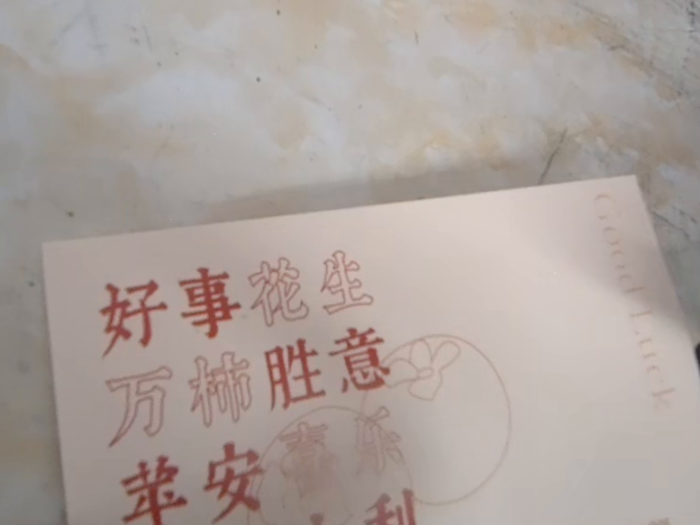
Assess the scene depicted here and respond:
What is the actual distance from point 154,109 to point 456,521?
9.9 centimetres

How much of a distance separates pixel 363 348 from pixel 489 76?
86 millimetres

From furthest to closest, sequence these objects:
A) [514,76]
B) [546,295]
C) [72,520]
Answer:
[514,76] > [546,295] > [72,520]

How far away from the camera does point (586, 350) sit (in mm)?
151

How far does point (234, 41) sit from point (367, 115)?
35mm

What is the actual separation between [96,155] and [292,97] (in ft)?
0.149

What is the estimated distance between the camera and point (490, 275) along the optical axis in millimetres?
143

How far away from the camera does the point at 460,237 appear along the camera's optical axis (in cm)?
14.1

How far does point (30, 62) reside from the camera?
0.353ft

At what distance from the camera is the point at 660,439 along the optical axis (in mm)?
154

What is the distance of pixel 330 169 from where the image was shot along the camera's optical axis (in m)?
0.137

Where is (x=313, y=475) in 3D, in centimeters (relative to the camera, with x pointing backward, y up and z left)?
(-11.5, -3.7, 0.7)

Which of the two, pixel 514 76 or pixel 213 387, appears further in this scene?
pixel 514 76

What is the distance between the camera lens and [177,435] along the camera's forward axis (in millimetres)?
106

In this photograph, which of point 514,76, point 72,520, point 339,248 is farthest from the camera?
point 514,76

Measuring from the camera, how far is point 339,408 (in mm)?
120

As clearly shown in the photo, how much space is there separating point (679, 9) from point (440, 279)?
0.159 meters

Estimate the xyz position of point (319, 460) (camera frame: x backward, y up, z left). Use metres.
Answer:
(-0.116, -0.035, 0.006)

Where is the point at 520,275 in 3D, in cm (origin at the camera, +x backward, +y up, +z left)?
(-14.7, -0.2, -3.9)

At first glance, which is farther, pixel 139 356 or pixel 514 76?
pixel 514 76

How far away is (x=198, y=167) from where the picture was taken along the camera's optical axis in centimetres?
12.1

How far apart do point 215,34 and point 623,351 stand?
120 millimetres

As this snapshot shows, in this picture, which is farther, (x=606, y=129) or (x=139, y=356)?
(x=606, y=129)
